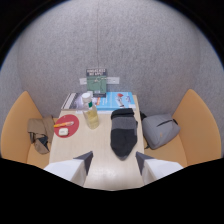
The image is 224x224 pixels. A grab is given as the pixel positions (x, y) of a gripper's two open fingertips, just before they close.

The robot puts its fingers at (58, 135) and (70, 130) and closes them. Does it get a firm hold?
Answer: Yes

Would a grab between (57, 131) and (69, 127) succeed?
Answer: No

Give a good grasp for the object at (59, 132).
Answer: [[62, 138], [66, 127]]

